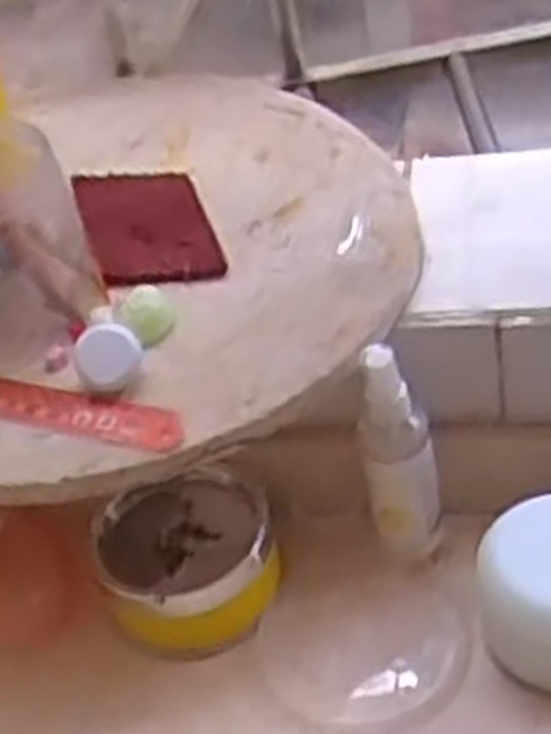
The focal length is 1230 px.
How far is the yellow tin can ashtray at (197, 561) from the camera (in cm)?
68.1
